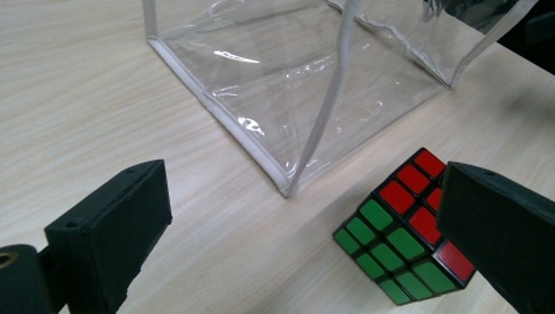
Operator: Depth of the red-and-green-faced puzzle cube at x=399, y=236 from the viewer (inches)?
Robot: ~5.4 in.
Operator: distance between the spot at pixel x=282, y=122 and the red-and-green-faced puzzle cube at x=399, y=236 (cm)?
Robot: ~13.2 cm.
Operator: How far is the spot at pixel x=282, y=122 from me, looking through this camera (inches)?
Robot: ~9.3 in.
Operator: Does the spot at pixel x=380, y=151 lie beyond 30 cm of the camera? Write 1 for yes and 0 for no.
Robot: 0
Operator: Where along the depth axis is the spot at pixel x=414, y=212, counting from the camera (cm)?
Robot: ~13.8 cm.
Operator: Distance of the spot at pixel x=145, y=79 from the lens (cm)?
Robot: ~23.7 cm.
